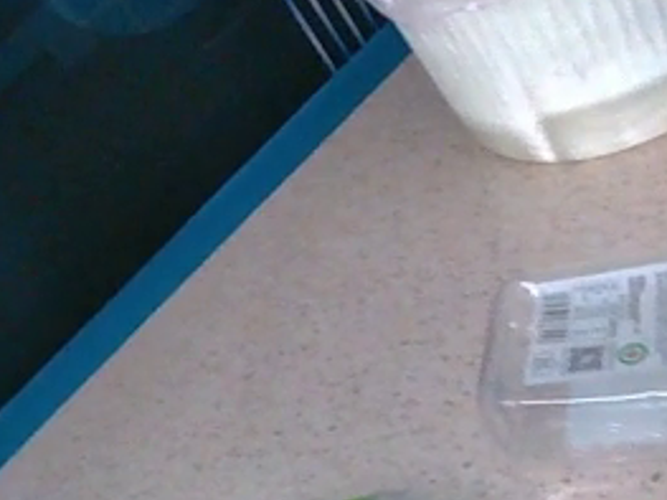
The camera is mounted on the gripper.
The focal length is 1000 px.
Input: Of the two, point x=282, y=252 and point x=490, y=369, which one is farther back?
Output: point x=282, y=252
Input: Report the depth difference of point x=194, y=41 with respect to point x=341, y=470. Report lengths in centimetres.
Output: 25 cm
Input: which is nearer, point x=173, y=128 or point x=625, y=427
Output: point x=625, y=427
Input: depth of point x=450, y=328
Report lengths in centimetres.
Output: 55 cm
